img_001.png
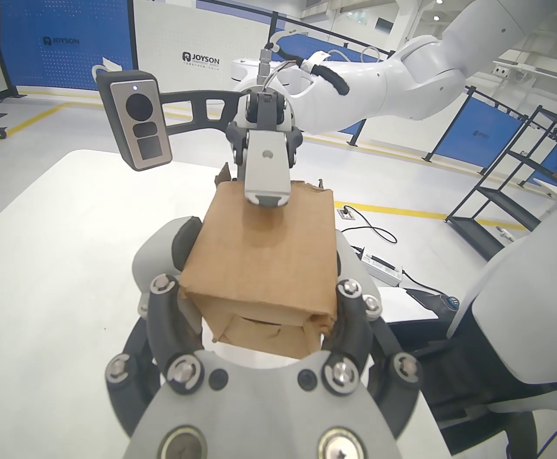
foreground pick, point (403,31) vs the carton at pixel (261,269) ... The carton at pixel (261,269).
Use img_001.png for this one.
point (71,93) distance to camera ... 7.4 ft.
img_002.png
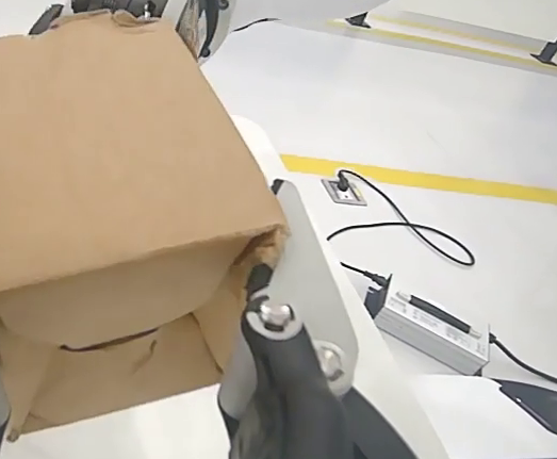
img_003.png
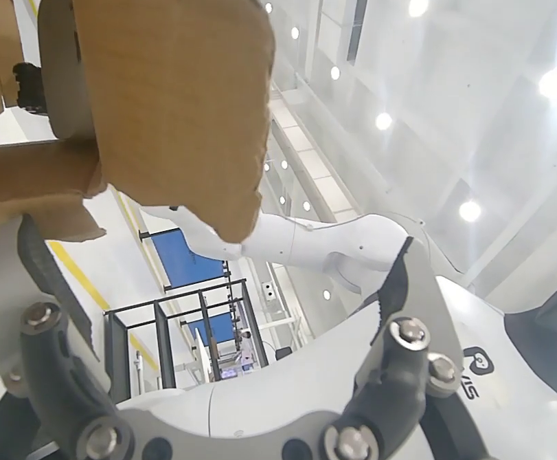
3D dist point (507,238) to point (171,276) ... 13.9 ft.
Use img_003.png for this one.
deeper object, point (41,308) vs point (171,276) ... Point (171,276).
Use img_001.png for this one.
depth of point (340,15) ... 11.4 ft.
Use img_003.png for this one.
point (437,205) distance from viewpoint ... 16.2 ft.
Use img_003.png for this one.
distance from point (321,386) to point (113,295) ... 8.4 ft.
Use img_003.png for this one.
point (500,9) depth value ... 11.7 ft.
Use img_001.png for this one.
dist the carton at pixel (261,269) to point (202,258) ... 0.1 ft.
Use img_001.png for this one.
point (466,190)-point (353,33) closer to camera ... Point (466,190).
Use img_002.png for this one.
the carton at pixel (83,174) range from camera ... 0.3 ft.
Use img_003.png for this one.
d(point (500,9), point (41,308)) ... 15.9 ft.
